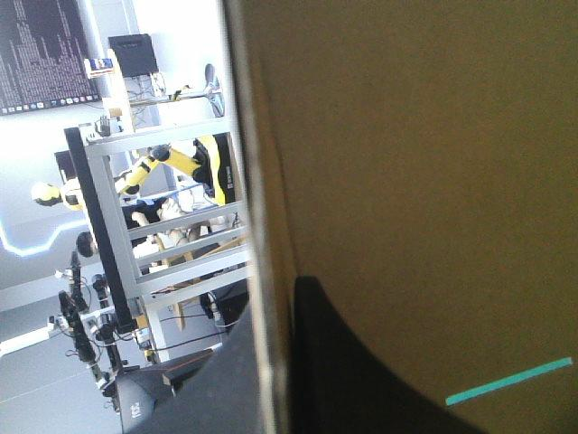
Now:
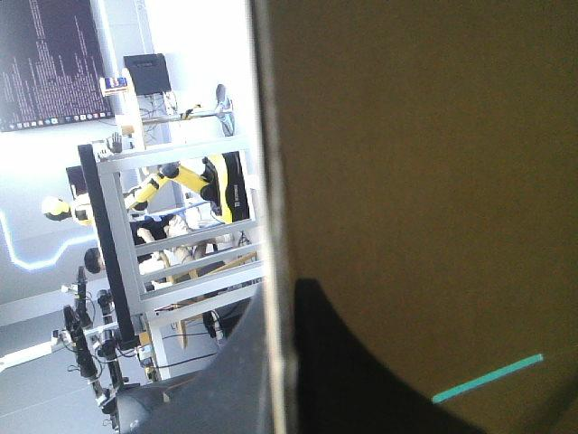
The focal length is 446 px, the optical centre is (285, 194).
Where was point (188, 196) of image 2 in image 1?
[180, 179]
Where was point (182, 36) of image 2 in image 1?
[168, 14]
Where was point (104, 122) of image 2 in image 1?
[91, 105]
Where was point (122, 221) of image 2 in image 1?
[113, 205]
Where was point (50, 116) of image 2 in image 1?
[35, 100]
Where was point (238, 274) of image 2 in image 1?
[234, 255]
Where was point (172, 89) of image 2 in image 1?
[160, 71]
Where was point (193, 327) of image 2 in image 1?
[191, 309]
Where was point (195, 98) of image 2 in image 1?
[183, 78]
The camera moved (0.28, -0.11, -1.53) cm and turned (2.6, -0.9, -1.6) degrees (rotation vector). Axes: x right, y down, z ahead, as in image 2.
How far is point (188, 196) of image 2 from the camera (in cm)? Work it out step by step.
Match in image 1: (180, 179)
Lens distortion: small
Without the rotation = (180, 179) rotated by (-2.6, 0.9, 1.6) degrees = (188, 196)
Disparity in x = 188 - 188 = 0 px, too small to triangulate
Depth ~ 441.5 cm
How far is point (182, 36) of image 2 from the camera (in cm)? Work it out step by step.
Match in image 1: (168, 14)
Lens distortion: small
Without the rotation = (168, 14) rotated by (-2.6, 0.9, 1.6) degrees = (182, 35)
Disparity in y = 35 - 36 = -1 px, too small to triangulate
Depth ~ 429.9 cm
